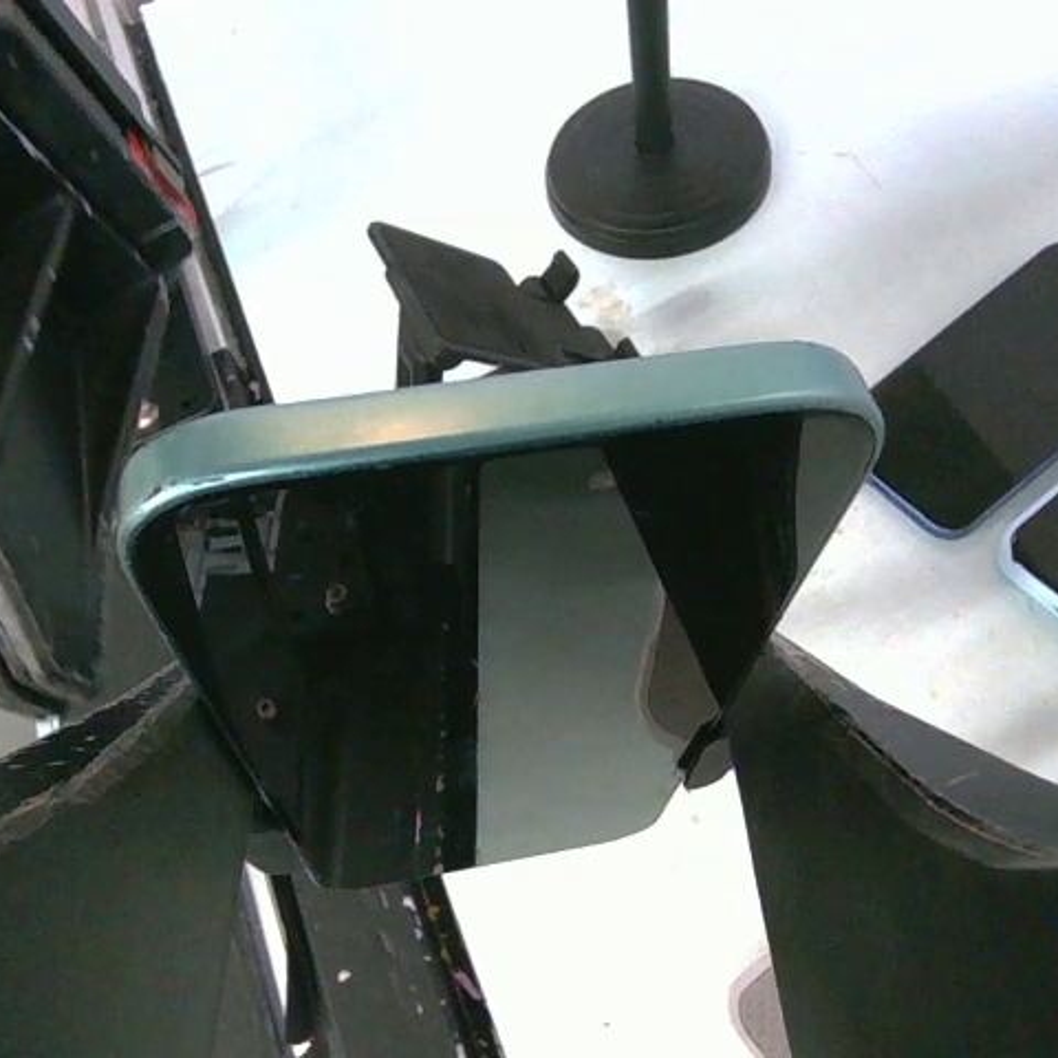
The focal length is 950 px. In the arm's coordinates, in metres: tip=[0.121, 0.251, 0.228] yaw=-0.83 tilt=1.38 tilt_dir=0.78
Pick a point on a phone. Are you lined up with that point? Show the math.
Phone: pixel (1041, 358)
Where the gripper would land if lowered vertically: (620, 868)
Error right in the image: about 0.187 m
Error up in the image: about 0.194 m
Image right, in the arm's axes = (cos(yaw), sin(yaw)) = (cos(-0.83), sin(-0.83)) = (0.675, -0.738)
Image up, in the arm's axes = (-sin(yaw), cos(yaw)) = (0.738, 0.675)
Move = error right * image right + error up * image up = 0.187 * (0.675, -0.738) + 0.194 * (0.738, 0.675) = (0.269, -0.007) m
Goal = tip + move = (0.121, 0.251) + (0.269, -0.007) = (0.390, 0.244) m
Distance to move = sqrt(0.269^2 + (-0.007)^2) = 0.269 m
Lined up (within 0.02 m)? 0.269 >= 0.02, so no
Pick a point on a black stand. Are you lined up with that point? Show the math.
Black stand: pixel (660, 166)
Where the gripper would land if lowered vertically: (620, 868)
Error right in the image: about 0.041 m
Error up in the image: about 0.324 m
Image right, in the arm's axes = (cos(yaw), sin(yaw)) = (cos(-0.83), sin(-0.83)) = (0.675, -0.738)
Image up, in the arm's axes = (-sin(yaw), cos(yaw)) = (0.738, 0.675)
Move = error right * image right + error up * image up = 0.041 * (0.675, -0.738) + 0.324 * (0.738, 0.675) = (0.267, 0.188) m
Goal = tip + move = (0.121, 0.251) + (0.267, 0.188) = (0.388, 0.439) m
Distance to move = sqrt(0.267^2 + 0.188^2) = 0.327 m
Lined up (within 0.02 m)? 0.327 >= 0.02, so no
